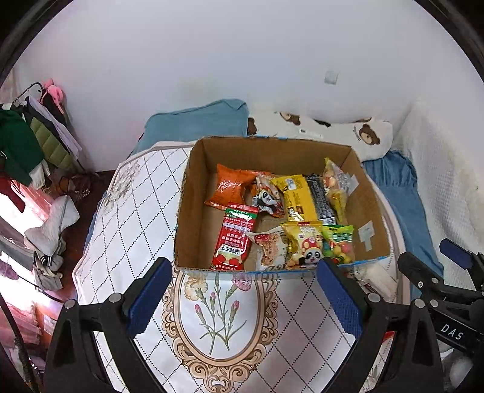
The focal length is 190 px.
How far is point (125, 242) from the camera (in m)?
0.33
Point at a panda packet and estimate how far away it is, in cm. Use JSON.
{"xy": [266, 198], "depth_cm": 35.2}
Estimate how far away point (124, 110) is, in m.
1.05
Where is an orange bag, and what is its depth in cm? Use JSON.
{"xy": [232, 182], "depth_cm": 34.9}
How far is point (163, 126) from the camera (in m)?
1.05
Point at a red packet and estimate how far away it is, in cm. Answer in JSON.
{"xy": [230, 254], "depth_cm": 31.2}
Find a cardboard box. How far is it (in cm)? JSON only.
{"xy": [199, 227], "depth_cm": 34.0}
